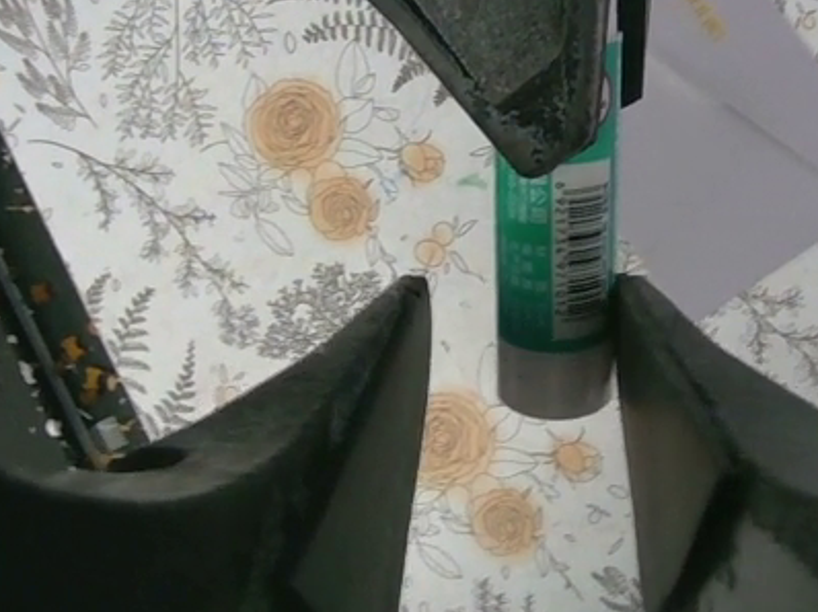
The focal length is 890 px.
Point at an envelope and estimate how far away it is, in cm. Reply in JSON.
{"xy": [755, 169], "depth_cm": 37.7}
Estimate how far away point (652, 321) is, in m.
0.118
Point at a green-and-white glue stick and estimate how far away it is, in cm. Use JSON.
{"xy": [555, 210], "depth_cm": 12.9}
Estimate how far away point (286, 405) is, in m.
0.090
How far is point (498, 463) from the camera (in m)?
0.367
